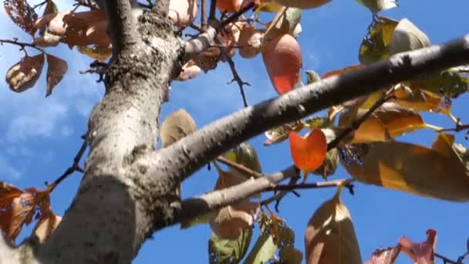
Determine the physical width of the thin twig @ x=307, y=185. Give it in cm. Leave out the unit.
0.6

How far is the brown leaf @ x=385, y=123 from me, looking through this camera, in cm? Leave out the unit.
97.1

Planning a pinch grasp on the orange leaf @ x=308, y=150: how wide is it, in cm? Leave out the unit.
4.7

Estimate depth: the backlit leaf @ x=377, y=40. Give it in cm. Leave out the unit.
114.7

